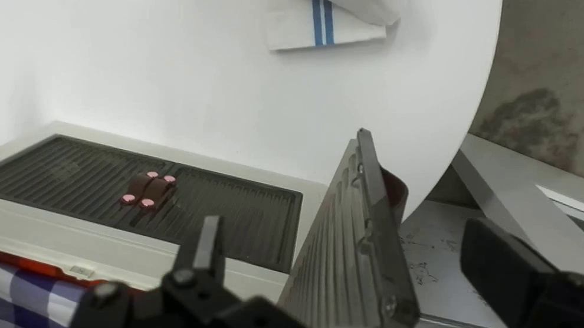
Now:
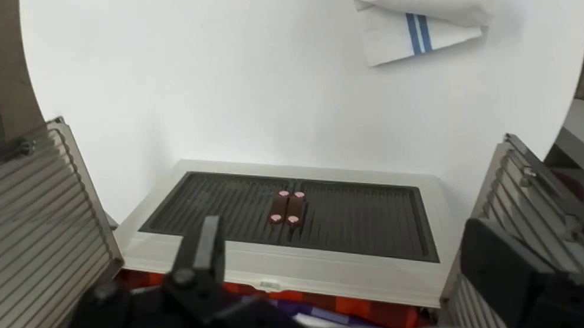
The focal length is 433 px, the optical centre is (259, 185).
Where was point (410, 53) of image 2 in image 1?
[311, 43]
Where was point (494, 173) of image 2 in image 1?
[341, 174]
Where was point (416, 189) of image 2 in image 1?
[300, 194]
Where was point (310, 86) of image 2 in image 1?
[206, 62]
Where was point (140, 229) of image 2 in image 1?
out of view
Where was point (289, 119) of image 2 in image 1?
[180, 95]
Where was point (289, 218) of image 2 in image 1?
[143, 201]
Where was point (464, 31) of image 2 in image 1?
[368, 28]
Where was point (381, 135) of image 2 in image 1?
[276, 131]
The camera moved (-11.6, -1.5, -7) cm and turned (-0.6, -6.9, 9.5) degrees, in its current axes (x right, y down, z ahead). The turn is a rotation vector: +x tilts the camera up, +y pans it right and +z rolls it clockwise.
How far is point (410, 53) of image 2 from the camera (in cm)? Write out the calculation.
In image 1: (311, 43)
Lens distortion: small
Without the rotation = (311, 43) rotated by (0.6, 6.9, -9.5) degrees = (340, 24)
Shift in x = 340 − 410 = -70 px
Pixels from centre = 340 − 259 = 81 px
Depth = (focal length × move right − pixels from centre × move ahead) / shift = (433 × (-11.6) − 81 × (-7)) / (-70) = (-5022.8 − (-567)) / (-70) = -4455.8 / (-70) = 63.7 cm
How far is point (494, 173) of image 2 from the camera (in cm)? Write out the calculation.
In image 1: (341, 174)
Lens distortion: small
Without the rotation = (341, 174) rotated by (0.6, 6.9, -9.5) degrees = (393, 151)
Shift in x = 393 − 494 = -101 px
Pixels from centre = 393 − 259 = 134 px
Depth = (focal length × move right − pixels from centre × move ahead) / shift = (433 × (-11.6) − 134 × (-7)) / (-101) = (-5022.8 − (-938)) / (-101) = -4084.8 / (-101) = 40.4 cm
